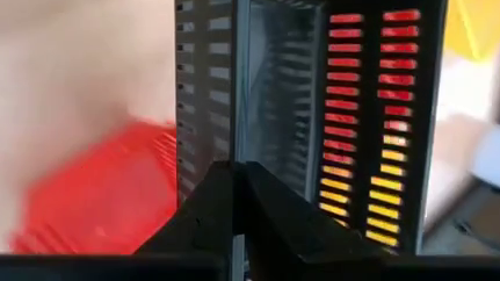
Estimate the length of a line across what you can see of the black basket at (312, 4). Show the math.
Real size ≈ 9.9 cm
Edge pixels: (177, 58), (436, 88)
Size in pixels = √((436 − 177)² + (88 − 58)²) = 261 px
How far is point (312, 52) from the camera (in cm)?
18.0
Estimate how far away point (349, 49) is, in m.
0.17
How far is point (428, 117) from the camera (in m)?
0.15
